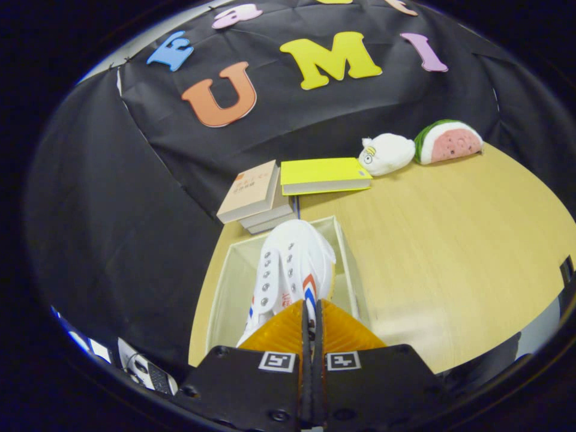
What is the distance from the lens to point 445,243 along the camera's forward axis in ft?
0.601

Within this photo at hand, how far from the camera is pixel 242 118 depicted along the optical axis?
0.513 meters

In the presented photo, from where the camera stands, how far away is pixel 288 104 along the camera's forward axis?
473 millimetres

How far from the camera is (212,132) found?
1.801 feet

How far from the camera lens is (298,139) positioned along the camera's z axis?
1.819 ft

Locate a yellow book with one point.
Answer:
(323, 174)

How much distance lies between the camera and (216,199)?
0.743 metres

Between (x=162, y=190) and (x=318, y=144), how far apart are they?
1.920ft

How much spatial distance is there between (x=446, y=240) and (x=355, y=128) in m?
0.470

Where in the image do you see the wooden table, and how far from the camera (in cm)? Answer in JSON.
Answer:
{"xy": [452, 240], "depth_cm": 18.0}

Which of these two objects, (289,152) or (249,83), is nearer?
(249,83)

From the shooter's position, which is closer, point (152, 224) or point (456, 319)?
point (456, 319)

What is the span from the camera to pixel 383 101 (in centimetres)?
42.4

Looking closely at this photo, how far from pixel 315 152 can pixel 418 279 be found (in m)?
0.519

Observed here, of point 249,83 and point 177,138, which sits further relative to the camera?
point 177,138

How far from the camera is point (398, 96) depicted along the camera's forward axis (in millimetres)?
397

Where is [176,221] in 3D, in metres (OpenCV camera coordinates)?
(-0.418, 0.019, 0.634)

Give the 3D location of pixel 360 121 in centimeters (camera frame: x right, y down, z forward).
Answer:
(20.6, -33.0, 48.6)

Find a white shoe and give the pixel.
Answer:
[290,270]

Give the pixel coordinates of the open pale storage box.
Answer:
(227, 282)

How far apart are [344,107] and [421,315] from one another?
23.05 inches
